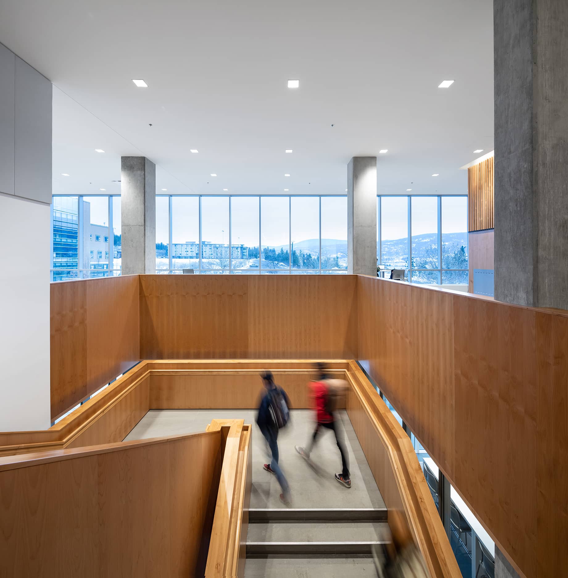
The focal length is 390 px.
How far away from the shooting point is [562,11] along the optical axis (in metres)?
2.54

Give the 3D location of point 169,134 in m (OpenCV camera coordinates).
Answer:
(-2.17, -2.94, 7.39)

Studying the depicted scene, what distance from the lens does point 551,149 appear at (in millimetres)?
2520

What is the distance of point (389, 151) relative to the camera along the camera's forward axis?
8.56 metres

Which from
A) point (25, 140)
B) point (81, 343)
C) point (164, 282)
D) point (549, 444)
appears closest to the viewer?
point (549, 444)

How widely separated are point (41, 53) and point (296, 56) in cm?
297

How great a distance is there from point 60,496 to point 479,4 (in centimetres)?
497

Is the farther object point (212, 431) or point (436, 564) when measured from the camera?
point (212, 431)

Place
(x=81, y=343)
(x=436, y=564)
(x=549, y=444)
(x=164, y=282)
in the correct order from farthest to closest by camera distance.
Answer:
(x=164, y=282), (x=81, y=343), (x=436, y=564), (x=549, y=444)

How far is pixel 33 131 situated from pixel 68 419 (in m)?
3.56

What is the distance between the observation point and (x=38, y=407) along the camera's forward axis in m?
4.55

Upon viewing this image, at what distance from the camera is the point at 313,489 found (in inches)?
205

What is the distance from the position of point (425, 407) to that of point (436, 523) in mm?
1024

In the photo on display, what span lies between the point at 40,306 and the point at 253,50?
3.91 meters

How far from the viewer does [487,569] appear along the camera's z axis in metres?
4.60

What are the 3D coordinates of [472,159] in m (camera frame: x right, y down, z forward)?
(4.59, -3.15, 9.47)

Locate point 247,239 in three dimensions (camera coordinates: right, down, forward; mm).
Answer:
(-1318, -1808, 14227)

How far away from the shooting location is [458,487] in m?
3.17

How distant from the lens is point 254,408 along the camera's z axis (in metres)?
7.75

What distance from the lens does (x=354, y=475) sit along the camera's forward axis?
5480 mm

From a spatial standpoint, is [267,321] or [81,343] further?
[267,321]

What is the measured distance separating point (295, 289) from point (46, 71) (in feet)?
17.4

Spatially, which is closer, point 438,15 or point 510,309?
point 510,309
